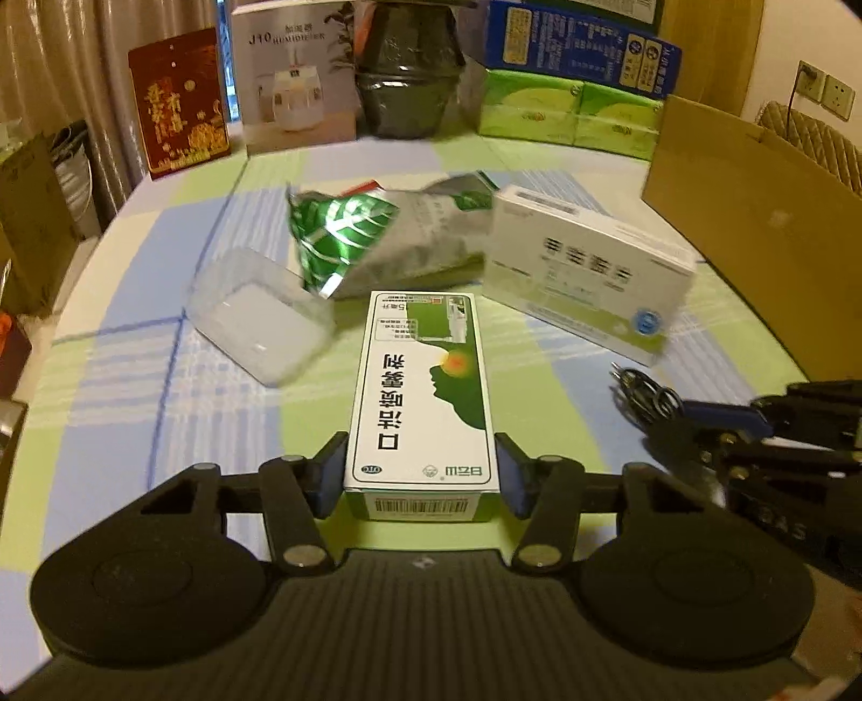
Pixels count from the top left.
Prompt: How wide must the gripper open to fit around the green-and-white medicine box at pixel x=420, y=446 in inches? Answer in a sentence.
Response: The real-world width of the green-and-white medicine box at pixel x=420, y=446 is close to 2.0 in.

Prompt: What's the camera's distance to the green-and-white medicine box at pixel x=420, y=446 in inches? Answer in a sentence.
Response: Measured from the camera, the green-and-white medicine box at pixel x=420, y=446 is 5.5 in away.

